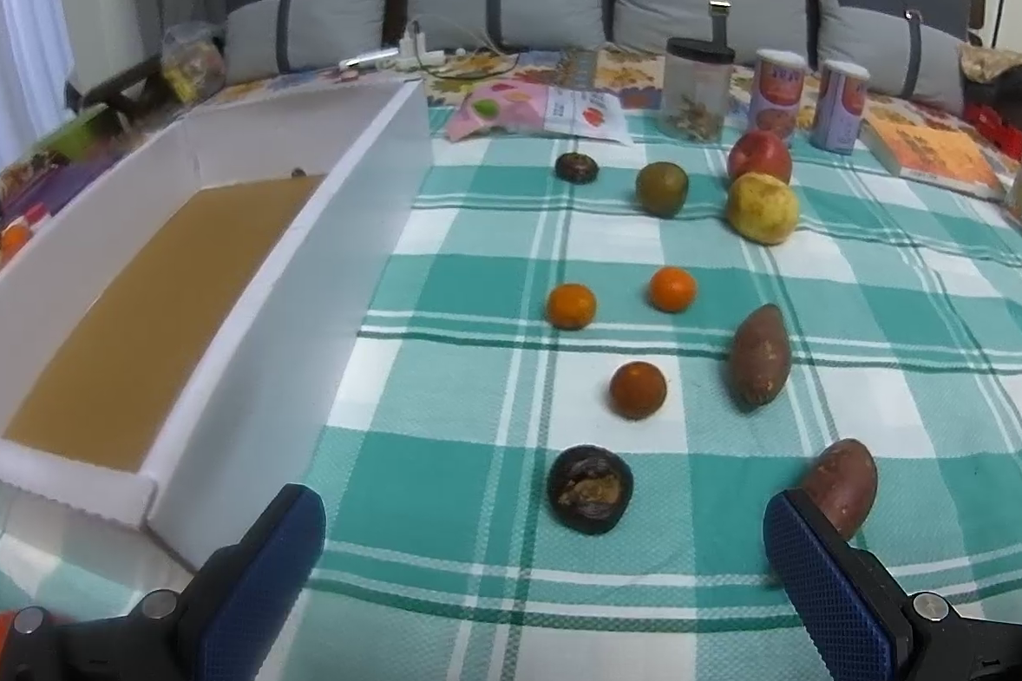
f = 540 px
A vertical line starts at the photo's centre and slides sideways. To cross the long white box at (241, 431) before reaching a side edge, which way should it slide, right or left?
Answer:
left
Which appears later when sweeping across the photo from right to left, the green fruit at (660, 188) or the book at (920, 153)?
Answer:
the green fruit
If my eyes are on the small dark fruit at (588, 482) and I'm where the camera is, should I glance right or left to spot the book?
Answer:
right
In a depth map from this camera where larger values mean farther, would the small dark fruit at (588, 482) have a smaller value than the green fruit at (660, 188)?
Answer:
yes
